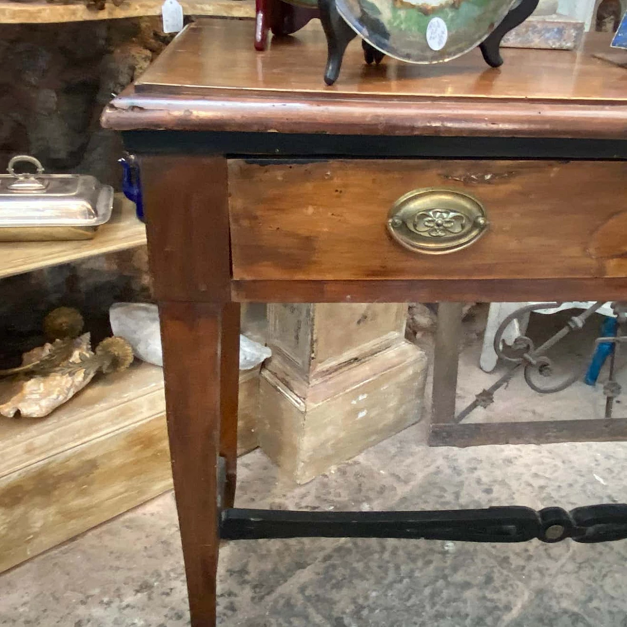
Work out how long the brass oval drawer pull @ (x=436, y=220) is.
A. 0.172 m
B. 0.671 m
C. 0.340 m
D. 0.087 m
D

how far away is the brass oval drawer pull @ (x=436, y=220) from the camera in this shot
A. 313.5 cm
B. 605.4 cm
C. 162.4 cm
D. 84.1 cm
D

